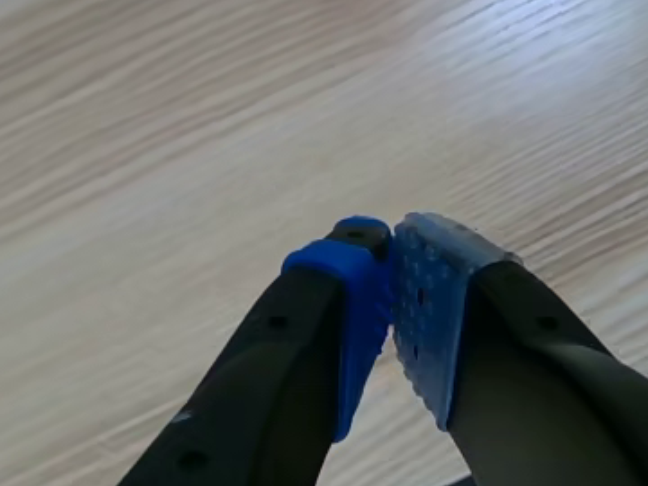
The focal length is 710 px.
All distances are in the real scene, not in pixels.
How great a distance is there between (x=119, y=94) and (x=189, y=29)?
0.03 meters

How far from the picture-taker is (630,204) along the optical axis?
7.75 inches

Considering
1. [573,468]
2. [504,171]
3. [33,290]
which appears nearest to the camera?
[573,468]

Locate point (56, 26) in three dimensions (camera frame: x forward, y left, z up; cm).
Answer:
(24.4, 9.3, 7.5)

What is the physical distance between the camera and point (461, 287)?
3.54 inches

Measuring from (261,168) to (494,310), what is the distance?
144 millimetres

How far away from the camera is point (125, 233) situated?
22.6 centimetres

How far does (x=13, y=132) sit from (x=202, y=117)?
68mm

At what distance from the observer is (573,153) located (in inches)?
7.95

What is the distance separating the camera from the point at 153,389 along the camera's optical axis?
0.710 feet

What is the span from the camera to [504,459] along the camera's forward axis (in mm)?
91

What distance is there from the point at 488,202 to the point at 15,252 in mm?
152

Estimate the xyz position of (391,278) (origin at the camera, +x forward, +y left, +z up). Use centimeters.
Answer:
(11.4, -1.1, -0.6)

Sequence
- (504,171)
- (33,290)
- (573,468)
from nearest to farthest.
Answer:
1. (573,468)
2. (504,171)
3. (33,290)

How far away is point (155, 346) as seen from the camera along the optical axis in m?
0.22

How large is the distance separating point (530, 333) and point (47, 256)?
187mm

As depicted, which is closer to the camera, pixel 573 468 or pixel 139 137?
pixel 573 468

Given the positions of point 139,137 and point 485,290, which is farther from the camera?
point 139,137

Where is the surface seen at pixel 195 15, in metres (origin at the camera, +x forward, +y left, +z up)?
(0.233, 0.043, 0.076)

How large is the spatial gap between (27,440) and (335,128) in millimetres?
136

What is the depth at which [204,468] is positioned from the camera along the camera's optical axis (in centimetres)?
6.6

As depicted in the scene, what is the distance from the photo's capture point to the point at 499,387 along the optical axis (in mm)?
89

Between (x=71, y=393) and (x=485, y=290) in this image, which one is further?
(x=71, y=393)
